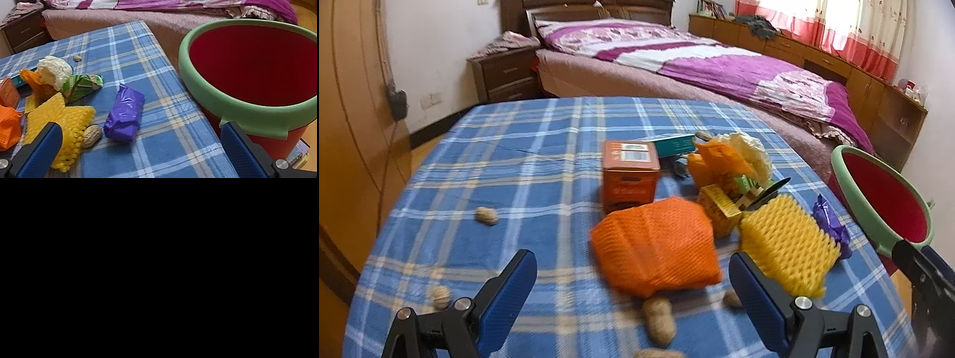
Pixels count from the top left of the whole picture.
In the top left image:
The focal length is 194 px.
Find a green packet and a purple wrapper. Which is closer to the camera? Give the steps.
Green packet: at (85, 84), depth ≈ 25.2 cm
Purple wrapper: at (124, 114), depth ≈ 19.1 cm
Depths: 19.1 < 25.2
Answer: purple wrapper
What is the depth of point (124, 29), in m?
0.476
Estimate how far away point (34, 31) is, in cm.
162.4
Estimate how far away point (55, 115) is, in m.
0.184
